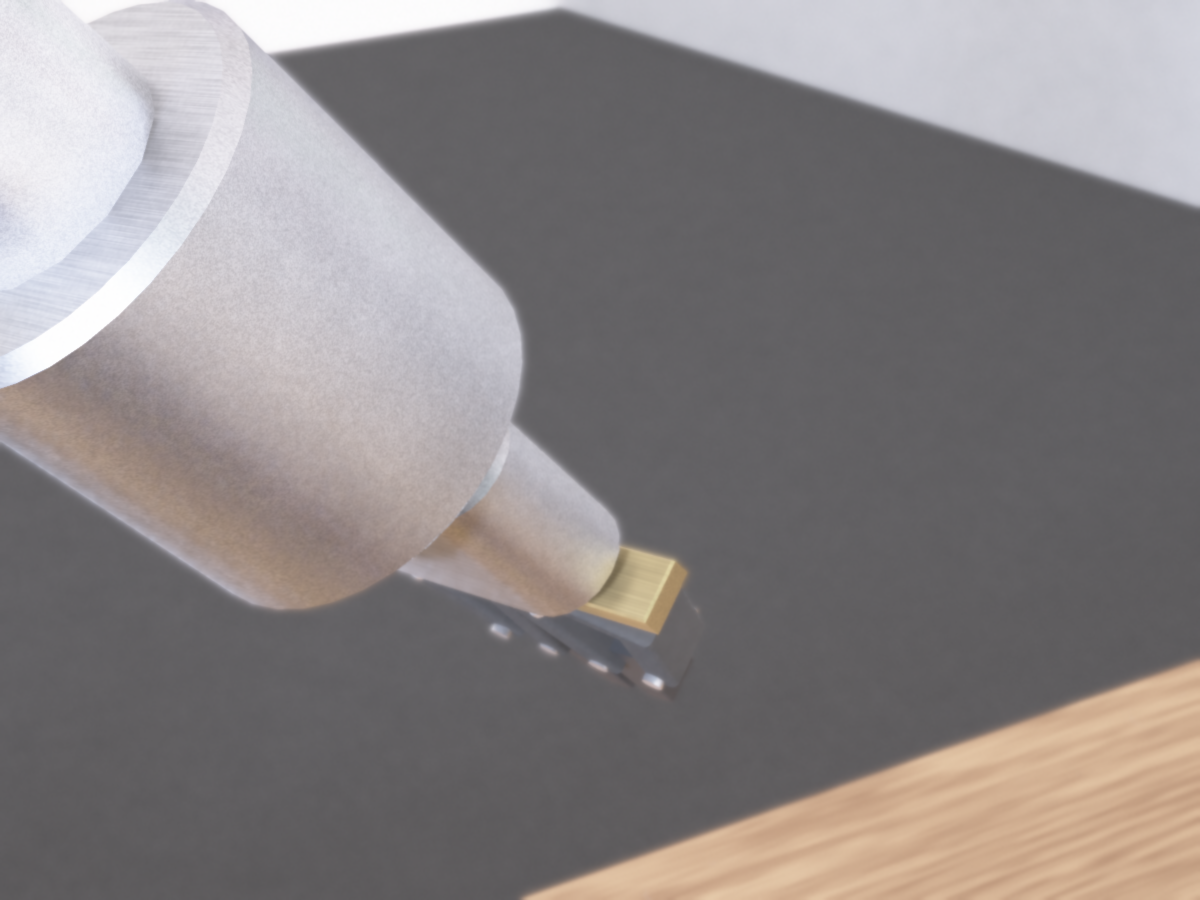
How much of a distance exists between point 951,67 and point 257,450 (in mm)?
3816

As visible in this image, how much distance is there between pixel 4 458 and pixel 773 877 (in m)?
2.181

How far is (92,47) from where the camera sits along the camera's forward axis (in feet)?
0.842

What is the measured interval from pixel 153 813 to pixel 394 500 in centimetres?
188.2

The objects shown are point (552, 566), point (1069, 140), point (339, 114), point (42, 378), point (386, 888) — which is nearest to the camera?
point (42, 378)

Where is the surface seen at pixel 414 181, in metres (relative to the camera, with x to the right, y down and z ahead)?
(-0.391, -0.566, 3.761)

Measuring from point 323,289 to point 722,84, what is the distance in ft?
13.445

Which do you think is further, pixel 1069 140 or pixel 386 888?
pixel 1069 140

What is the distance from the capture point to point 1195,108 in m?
3.480

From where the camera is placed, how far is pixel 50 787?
2.105m

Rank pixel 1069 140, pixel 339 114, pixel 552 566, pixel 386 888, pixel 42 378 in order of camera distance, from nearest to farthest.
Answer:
pixel 42 378 < pixel 552 566 < pixel 386 888 < pixel 1069 140 < pixel 339 114

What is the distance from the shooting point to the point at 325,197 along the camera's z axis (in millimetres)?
268

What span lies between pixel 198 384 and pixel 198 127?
0.037 meters

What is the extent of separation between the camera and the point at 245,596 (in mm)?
310

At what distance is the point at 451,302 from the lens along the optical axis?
0.293 metres

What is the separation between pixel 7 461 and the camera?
2774mm

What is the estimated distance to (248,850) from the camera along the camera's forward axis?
200.4 cm

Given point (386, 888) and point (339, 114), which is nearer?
point (386, 888)

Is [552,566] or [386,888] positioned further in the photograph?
[386,888]

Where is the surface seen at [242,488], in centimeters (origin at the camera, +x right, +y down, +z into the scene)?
(-5.5, 0.6, 27.6)

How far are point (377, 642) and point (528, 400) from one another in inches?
26.86

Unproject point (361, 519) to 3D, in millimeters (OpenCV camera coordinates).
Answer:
(-39, 11, 289)

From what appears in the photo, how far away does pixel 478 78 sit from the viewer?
4.341 m
